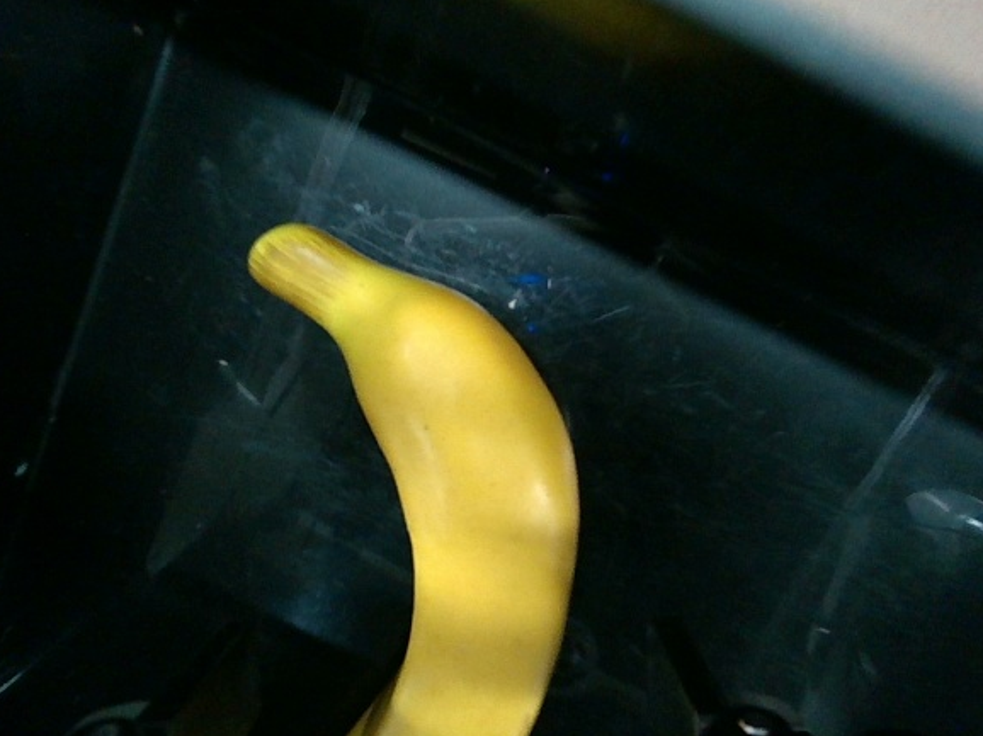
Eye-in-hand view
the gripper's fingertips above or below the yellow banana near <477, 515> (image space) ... below
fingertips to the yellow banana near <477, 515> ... 0.05 m
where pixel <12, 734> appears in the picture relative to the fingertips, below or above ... below
